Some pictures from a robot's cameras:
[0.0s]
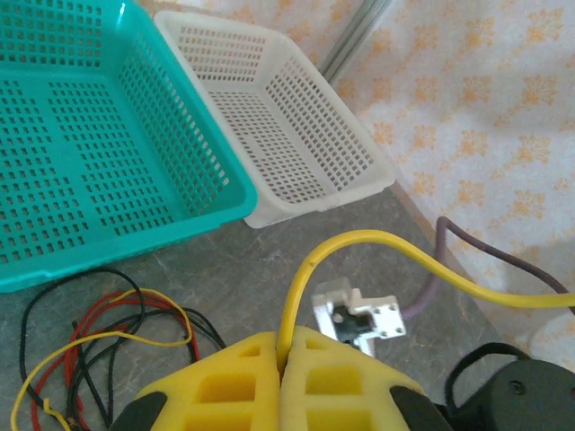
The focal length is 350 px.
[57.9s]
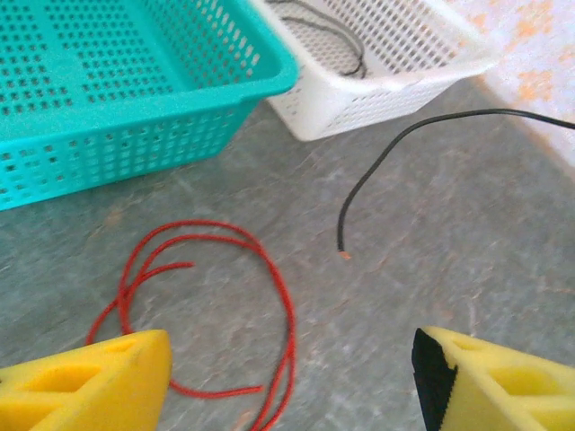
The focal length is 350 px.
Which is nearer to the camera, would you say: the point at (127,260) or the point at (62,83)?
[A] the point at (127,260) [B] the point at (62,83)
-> [A]
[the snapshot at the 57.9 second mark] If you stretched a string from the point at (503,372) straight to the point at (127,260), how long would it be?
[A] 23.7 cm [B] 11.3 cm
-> [A]
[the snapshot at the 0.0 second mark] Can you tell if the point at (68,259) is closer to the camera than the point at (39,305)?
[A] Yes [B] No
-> [A]
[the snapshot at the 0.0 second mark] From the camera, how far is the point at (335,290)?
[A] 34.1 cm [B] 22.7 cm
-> [B]
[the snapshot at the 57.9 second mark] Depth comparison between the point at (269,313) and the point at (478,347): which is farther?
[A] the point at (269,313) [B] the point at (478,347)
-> [A]
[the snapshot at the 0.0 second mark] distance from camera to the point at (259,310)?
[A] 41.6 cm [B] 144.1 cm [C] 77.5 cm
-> [A]
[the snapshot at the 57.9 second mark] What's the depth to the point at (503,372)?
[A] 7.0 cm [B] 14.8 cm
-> [A]
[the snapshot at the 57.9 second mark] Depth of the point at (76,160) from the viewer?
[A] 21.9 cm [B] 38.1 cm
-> [A]
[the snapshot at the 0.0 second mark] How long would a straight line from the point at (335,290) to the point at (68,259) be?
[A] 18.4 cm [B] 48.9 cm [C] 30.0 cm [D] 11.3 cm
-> [A]
